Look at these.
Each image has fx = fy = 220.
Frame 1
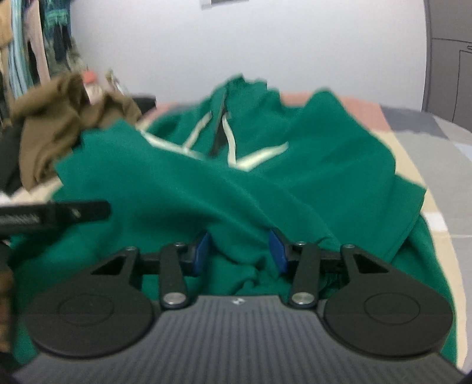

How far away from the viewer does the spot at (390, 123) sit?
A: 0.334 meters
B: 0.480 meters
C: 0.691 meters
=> A
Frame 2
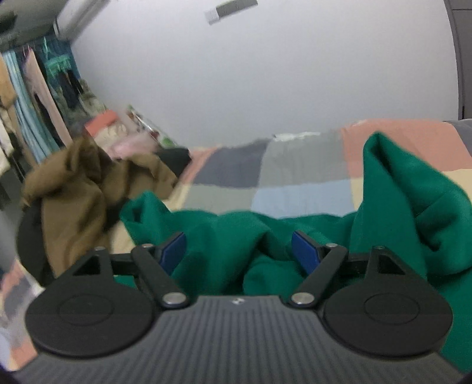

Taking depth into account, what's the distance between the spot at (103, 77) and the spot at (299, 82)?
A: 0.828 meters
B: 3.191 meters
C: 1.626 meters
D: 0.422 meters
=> C
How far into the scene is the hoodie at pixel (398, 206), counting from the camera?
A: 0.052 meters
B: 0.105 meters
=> B
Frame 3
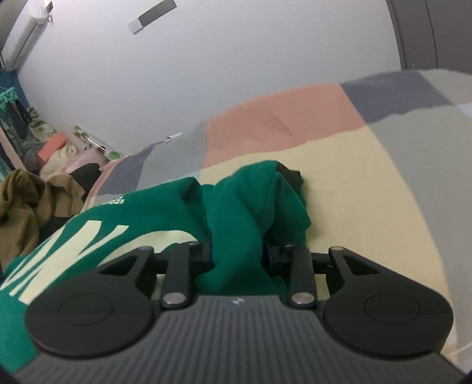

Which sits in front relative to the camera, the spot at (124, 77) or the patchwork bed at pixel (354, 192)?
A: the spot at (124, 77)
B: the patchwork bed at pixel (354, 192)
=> B
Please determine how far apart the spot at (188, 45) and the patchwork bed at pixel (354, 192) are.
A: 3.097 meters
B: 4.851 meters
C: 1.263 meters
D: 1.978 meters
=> C
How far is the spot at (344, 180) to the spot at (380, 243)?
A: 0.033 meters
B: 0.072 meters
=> B
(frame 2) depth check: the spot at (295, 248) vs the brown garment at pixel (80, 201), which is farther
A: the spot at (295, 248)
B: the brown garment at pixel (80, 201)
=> B
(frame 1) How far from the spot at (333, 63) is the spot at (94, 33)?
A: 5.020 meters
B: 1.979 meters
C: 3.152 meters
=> B
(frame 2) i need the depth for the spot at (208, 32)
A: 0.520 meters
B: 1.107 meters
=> B
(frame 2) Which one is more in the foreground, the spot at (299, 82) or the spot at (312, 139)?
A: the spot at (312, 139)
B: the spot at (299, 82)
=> A
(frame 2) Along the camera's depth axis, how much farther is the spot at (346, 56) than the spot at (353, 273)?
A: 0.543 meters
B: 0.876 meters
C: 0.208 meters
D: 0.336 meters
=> B
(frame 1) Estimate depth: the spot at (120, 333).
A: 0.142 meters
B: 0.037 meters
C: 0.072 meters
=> B
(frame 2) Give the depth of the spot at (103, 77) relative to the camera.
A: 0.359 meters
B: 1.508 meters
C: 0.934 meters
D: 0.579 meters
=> B
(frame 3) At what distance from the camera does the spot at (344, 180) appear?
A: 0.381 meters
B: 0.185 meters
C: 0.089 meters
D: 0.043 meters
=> B
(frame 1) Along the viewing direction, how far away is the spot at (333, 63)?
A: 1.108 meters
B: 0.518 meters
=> A
